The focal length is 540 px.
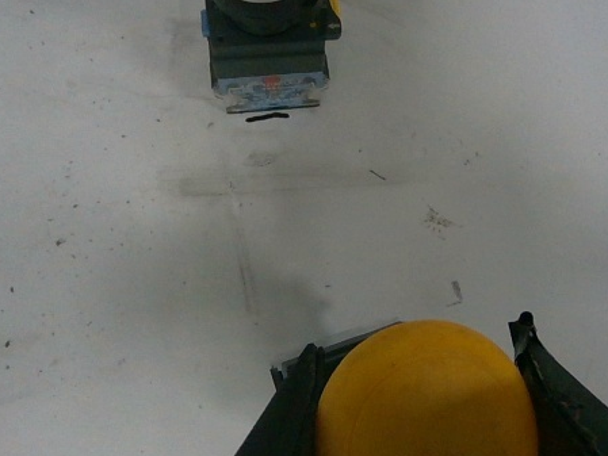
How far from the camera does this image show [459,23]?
0.198 meters

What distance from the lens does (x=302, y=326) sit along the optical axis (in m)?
0.173

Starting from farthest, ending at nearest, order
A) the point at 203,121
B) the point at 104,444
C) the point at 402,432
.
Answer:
the point at 203,121 > the point at 104,444 > the point at 402,432

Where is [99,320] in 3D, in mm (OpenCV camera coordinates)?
(-63, 29, 173)

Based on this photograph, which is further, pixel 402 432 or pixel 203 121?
pixel 203 121

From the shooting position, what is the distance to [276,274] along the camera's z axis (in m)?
0.177

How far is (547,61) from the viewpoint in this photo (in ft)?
0.643

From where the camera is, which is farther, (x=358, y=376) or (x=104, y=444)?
(x=104, y=444)

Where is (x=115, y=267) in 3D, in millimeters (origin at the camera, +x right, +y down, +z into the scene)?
(-59, 12, 177)

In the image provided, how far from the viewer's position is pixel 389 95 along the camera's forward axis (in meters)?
0.192

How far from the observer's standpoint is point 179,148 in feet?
0.610

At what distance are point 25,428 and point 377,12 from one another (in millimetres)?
180

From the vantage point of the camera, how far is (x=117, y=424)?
0.545 feet

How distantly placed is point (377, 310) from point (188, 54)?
0.110 meters

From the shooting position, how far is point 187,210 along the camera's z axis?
181 millimetres

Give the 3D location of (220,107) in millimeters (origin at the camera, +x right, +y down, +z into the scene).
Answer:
(-29, -42, 190)

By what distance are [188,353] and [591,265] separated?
0.138 metres

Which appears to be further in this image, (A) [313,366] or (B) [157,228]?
(B) [157,228]

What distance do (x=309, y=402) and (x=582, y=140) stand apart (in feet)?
0.524

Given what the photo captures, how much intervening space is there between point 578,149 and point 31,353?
19.5 cm

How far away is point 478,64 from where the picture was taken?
19.5 cm

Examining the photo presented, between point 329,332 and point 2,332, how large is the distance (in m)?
0.100

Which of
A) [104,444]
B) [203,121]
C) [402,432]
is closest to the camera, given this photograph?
[402,432]
